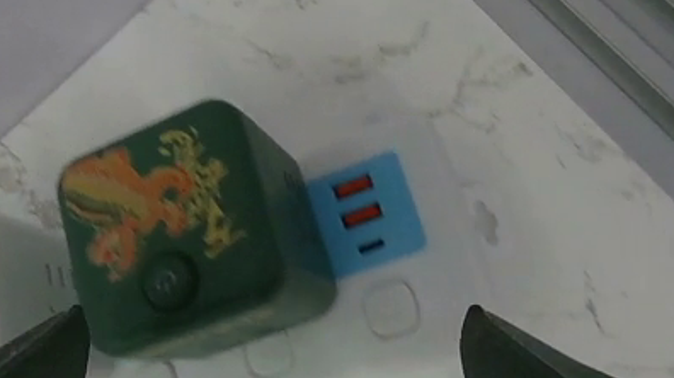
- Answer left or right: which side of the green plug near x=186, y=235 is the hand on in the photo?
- Right.
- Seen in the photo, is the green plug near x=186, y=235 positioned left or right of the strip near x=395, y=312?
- Left.
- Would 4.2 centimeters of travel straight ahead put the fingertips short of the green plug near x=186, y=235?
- No.
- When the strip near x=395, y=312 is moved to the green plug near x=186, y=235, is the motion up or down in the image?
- Up.
